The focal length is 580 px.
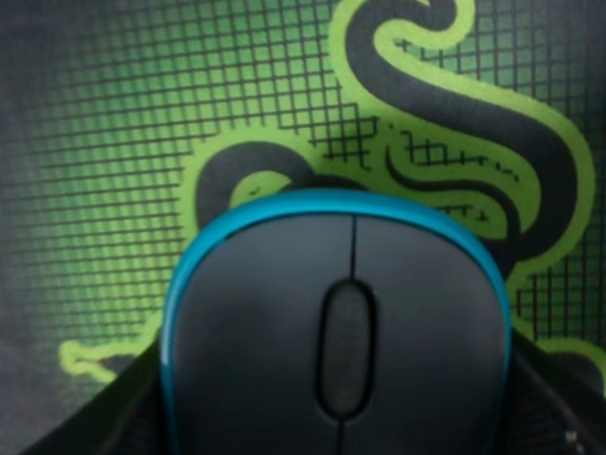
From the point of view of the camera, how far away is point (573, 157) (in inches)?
4.93

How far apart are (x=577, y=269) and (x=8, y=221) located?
13.9cm

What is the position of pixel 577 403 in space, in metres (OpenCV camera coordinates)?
(0.038, 0.024, 0.080)

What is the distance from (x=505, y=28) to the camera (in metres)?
0.12

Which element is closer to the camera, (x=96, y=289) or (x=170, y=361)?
(x=170, y=361)

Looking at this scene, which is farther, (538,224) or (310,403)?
(538,224)

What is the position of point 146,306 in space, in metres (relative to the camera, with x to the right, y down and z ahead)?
(-0.041, 0.020, 0.152)

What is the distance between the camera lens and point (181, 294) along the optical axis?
88 mm

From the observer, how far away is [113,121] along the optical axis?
0.14 metres

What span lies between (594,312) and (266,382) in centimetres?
8.7

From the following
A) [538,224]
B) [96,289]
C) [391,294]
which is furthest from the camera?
[96,289]

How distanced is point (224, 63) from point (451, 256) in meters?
0.07

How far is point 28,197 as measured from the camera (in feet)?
0.49

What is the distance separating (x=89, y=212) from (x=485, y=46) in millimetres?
100

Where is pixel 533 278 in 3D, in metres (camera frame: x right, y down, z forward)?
(0.053, 0.012, 0.134)

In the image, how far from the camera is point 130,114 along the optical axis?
0.451 feet

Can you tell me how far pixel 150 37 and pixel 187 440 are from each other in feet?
0.29

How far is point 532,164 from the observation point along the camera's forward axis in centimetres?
12.7

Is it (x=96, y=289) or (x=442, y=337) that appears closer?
(x=442, y=337)

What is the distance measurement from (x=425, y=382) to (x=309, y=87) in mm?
71

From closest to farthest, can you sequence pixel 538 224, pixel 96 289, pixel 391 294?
pixel 391 294 → pixel 538 224 → pixel 96 289

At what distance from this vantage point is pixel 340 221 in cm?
8.6

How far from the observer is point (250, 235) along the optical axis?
3.40 inches
